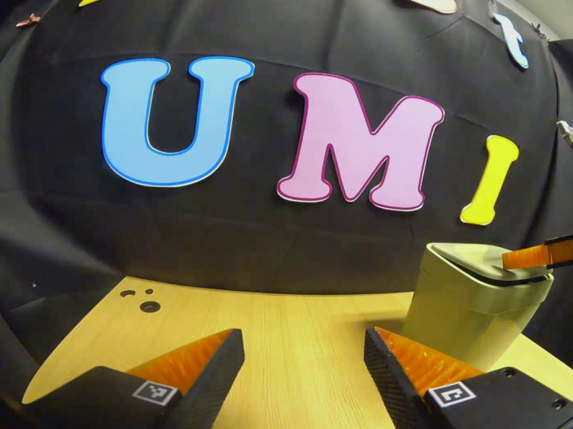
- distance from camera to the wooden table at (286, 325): 55.3 cm
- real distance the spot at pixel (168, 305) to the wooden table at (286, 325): 29.5 cm
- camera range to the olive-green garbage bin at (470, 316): 27.0 cm
